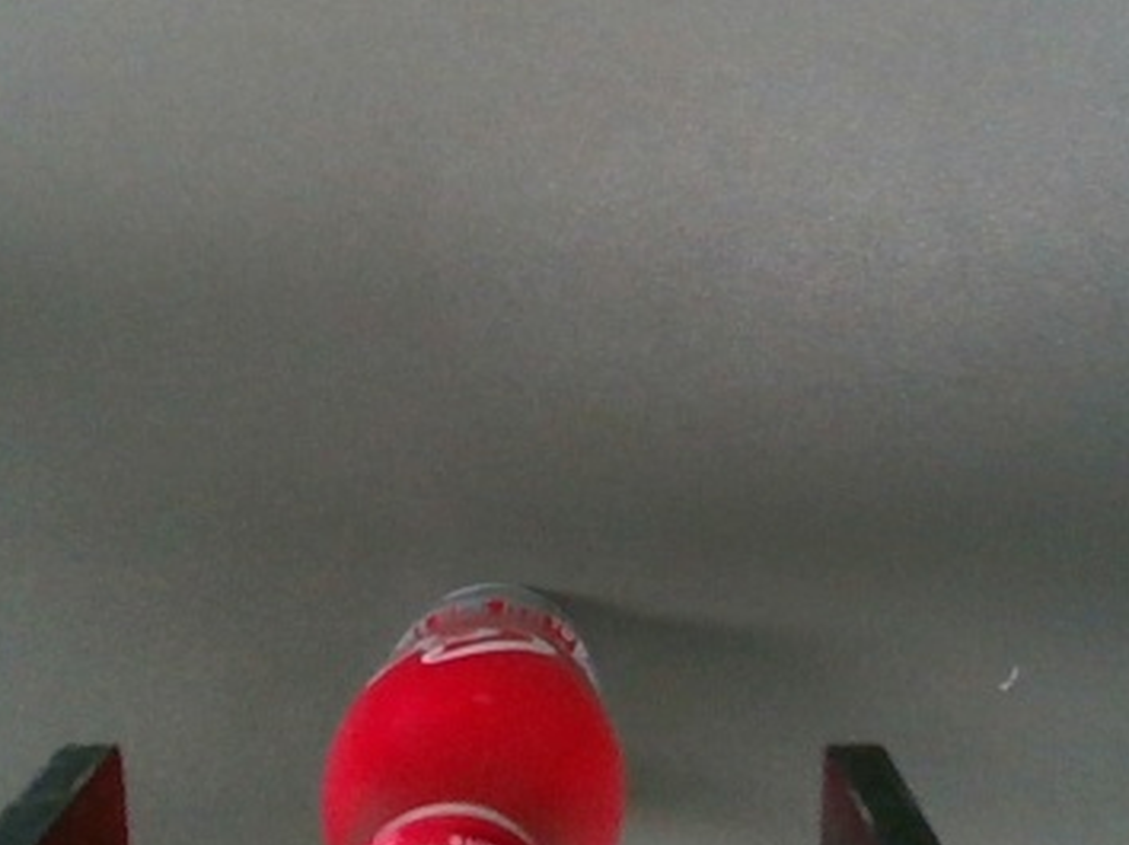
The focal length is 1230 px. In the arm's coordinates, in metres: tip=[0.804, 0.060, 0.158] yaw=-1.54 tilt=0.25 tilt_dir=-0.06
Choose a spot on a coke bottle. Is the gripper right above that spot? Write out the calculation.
Coke bottle: pixel (476, 760)
Where the gripper would land: (472, 717)
Error right in the picture ≈ 0.001 m
Error up in the picture ≈ -0.005 m
Picture right, in the arm's axes = (cos(yaw), sin(yaw)) = (cos(-1.54), sin(-1.54)) = (0.031, -1.000)
Picture up, in the arm's axes = (-sin(yaw), cos(yaw)) = (1.000, 0.031)
Move = error right × picture right + error up × picture up = 0.001 × (0.031, -1.000) + (-0.005) × (1.000, 0.031) = (-0.005, -0.001) m
New position = tip + move = (0.804, 0.060) + (-0.005, -0.001) = (0.799, 0.059) m
Distance to move = √((-0.005)² + (-0.001)²) = 0.005 m
Lined up (within 0.02 m)? 0.005 < 0.02, so yes
